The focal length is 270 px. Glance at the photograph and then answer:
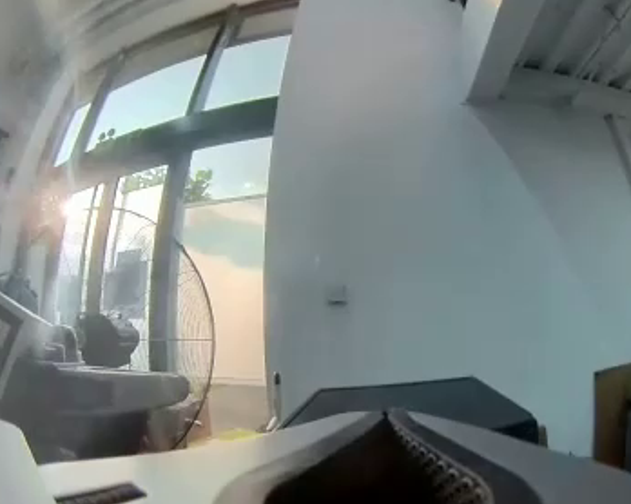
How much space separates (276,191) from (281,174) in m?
0.101

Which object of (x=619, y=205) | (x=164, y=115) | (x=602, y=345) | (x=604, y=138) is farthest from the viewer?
(x=164, y=115)

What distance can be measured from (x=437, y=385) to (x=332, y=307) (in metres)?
0.623

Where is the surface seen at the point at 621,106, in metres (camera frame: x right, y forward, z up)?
(2.075, 1.087, 1.178)

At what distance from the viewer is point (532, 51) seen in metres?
1.173

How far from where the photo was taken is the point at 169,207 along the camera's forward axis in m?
2.107

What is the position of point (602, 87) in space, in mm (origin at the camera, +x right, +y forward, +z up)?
(1919, 1130, 1291)

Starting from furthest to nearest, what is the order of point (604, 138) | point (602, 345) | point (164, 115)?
1. point (164, 115)
2. point (604, 138)
3. point (602, 345)

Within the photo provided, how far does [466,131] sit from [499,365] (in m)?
1.309

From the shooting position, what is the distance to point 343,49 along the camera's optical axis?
1.736 meters

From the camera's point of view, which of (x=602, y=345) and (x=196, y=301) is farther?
(x=196, y=301)

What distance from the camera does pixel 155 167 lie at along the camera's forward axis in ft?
7.471

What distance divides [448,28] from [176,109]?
2.337 m

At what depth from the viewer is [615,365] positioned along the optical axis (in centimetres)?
82.2

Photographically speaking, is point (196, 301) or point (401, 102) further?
point (196, 301)

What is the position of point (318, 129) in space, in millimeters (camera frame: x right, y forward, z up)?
(-6, 1581, 714)

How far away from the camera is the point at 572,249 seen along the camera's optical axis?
1.053m

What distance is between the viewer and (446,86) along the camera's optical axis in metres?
1.476

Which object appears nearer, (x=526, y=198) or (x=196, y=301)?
(x=526, y=198)

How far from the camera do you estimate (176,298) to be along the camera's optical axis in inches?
75.55

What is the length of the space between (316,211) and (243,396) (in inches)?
47.59

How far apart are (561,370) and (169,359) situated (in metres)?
2.415

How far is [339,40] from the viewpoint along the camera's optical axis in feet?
5.821
